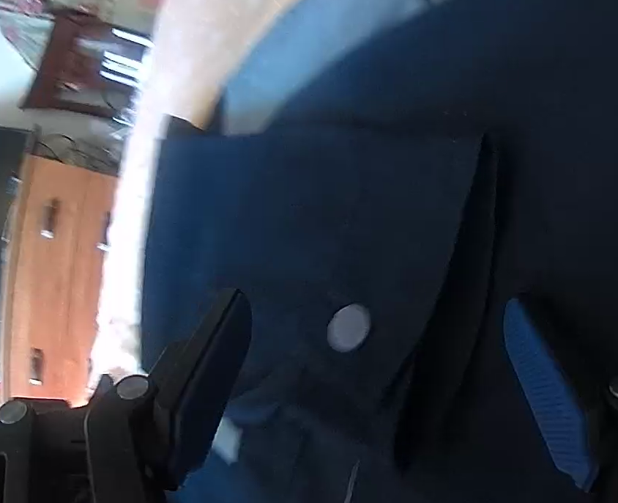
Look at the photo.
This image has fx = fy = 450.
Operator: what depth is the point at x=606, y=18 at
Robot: 83 mm
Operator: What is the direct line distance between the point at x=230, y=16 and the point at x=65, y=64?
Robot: 1362 mm
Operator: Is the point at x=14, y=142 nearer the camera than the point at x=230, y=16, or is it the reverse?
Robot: The point at x=230, y=16
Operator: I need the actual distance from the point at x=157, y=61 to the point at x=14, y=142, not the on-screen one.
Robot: 902 mm
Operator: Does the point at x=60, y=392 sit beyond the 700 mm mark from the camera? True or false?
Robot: True
